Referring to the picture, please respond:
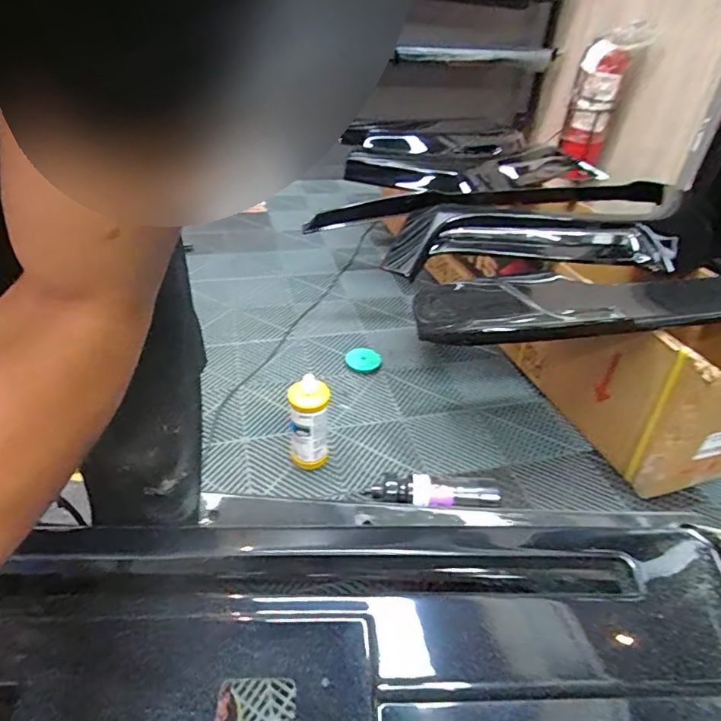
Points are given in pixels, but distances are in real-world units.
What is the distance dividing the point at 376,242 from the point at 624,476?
51.52 inches

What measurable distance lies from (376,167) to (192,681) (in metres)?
2.031

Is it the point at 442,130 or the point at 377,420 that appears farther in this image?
the point at 442,130

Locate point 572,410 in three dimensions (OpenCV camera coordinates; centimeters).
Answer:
(55.9, 13.2, 132.9)

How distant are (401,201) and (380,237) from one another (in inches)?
9.38

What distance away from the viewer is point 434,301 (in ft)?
3.972

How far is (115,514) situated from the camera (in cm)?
61.8

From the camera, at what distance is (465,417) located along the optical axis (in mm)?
1332

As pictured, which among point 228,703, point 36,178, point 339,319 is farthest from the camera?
point 339,319

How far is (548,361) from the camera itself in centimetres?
136.9

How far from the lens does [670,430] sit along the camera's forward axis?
1.011 metres

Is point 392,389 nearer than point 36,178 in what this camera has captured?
No

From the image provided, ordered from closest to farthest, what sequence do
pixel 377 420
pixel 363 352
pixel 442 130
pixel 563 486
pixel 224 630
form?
pixel 224 630 < pixel 563 486 < pixel 377 420 < pixel 363 352 < pixel 442 130

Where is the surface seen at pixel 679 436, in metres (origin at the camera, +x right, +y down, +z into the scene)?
(0.642, 0.154, 1.012)

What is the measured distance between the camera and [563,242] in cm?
142.3

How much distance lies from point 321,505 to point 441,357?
2.184 feet

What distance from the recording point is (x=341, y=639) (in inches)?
14.95

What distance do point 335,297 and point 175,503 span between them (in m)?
1.296

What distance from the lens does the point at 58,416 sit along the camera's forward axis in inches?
9.80

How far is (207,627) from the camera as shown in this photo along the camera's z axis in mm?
386

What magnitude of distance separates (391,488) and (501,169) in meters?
1.305

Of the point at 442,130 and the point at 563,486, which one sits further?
the point at 442,130

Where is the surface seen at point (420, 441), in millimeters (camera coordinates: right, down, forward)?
(148, 201, 1246)
